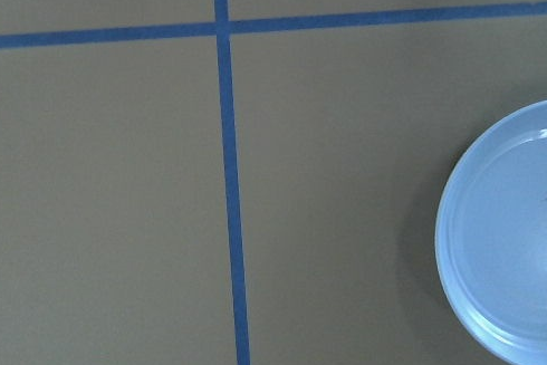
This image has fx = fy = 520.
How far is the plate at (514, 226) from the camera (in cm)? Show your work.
Physical size: about 18.1 cm
Edge pixels: (513, 113), (513, 364)
Apparent size = 364 - 113 = 251 px
Depth = focal length * physical size / apparent size = 520 * 18.1 / 251 = 37.5 cm
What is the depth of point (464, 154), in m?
0.378
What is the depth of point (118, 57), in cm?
38.2
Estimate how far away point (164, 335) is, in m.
0.390
